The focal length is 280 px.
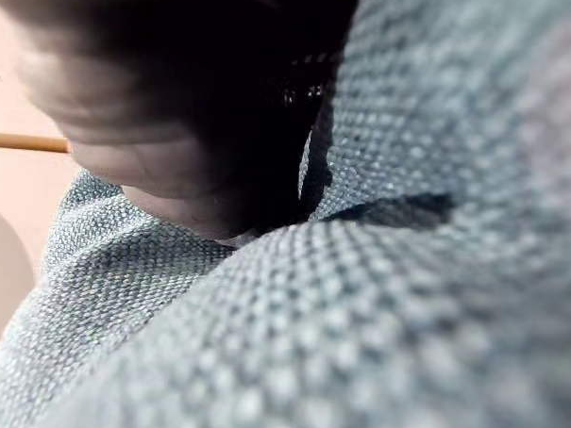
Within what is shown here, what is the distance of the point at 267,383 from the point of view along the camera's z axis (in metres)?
0.04

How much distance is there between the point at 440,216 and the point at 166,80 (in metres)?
0.05

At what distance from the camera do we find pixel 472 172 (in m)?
0.04

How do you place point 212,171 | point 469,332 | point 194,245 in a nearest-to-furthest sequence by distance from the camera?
point 469,332, point 212,171, point 194,245

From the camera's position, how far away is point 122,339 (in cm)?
6.1

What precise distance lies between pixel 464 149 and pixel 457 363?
0.03 metres

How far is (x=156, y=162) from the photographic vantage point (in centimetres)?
5.6

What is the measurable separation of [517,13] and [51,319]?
0.328ft

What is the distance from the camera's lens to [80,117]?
2.00 inches

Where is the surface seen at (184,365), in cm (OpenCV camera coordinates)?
(-1.4, 2.1, 3.9)

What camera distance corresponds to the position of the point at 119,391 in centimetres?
4.0

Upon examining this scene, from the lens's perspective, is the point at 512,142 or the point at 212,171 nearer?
the point at 512,142

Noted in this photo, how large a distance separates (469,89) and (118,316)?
0.261 ft

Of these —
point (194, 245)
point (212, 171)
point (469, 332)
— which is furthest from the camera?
point (194, 245)

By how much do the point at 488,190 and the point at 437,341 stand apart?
2.2 centimetres

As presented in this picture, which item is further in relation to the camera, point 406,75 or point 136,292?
point 136,292

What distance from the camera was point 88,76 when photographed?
4.4 centimetres

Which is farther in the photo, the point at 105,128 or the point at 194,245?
the point at 194,245

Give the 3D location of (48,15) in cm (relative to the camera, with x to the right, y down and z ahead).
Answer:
(-3.1, -2.6, 3.7)

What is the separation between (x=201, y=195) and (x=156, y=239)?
2.4 centimetres

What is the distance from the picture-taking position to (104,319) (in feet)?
0.22

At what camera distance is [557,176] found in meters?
0.04

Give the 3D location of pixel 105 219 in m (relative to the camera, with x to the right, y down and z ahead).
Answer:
(-0.055, 0.002, 0.086)
